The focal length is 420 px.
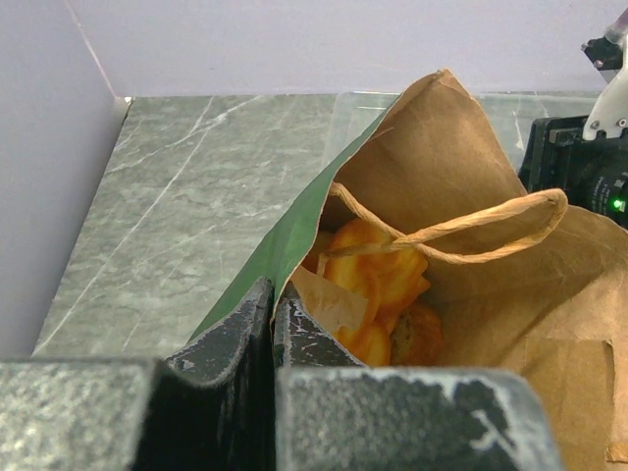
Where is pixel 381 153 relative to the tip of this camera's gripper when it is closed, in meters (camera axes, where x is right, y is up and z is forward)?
(0.044, 0.055, 0.044)

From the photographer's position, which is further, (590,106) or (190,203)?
(590,106)

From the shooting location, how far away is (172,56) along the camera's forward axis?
1.788ft

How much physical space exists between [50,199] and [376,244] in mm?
417

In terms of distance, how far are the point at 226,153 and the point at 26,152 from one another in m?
0.22

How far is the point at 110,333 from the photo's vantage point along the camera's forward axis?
1.340 feet

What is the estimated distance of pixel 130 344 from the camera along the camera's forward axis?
401 millimetres

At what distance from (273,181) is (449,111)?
341 mm

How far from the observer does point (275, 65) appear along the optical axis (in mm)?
546

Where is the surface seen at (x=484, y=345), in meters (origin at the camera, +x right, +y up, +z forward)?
(0.096, -0.062, 0.242)

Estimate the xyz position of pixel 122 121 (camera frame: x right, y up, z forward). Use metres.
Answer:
(-0.267, 0.159, 0.575)

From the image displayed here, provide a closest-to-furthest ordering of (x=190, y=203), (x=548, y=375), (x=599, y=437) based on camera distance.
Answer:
(x=599, y=437) → (x=548, y=375) → (x=190, y=203)

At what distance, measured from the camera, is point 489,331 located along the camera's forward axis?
24.3 centimetres

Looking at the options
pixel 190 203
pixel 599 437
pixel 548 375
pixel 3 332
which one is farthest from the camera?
pixel 190 203

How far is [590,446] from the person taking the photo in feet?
0.61

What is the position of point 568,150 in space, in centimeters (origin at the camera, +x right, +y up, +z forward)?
(18.4, 6.2, 31.4)

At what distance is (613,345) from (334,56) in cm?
44.7

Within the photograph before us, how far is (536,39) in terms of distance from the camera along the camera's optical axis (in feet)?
1.63

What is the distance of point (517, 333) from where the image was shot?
22.7cm

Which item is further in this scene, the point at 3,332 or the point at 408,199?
the point at 3,332

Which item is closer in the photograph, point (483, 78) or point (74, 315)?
point (74, 315)

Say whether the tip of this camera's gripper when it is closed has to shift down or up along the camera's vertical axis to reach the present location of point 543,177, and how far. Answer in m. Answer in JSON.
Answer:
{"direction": "up", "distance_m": 0.063}

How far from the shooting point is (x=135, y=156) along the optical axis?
53.0 cm

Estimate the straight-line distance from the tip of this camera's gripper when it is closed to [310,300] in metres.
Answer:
0.03

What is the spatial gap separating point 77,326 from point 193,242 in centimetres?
14.4

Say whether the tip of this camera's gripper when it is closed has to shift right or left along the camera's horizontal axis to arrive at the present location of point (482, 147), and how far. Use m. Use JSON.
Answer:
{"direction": "right", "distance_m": 0.081}

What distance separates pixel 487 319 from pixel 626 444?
83 millimetres
